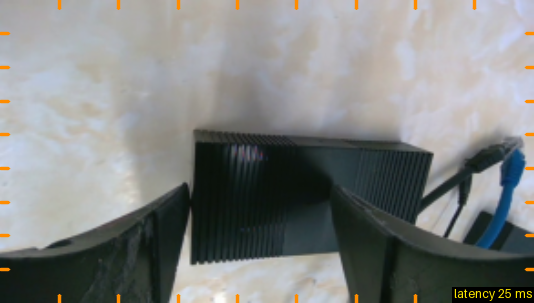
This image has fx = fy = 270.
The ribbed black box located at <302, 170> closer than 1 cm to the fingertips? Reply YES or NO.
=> NO.
